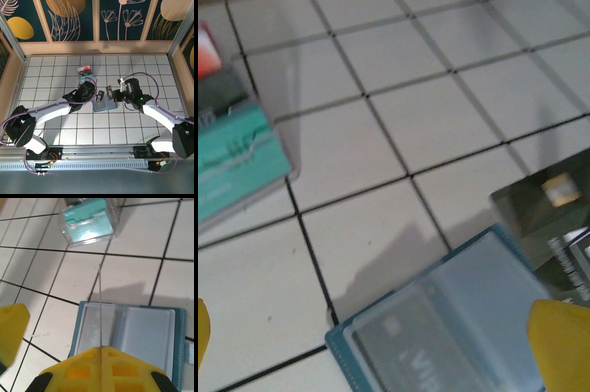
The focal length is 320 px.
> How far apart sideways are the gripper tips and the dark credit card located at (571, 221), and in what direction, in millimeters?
right by 82 millimeters
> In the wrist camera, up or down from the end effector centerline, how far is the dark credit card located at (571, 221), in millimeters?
up by 7 millimeters
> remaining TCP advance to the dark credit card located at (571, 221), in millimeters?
42 millimeters
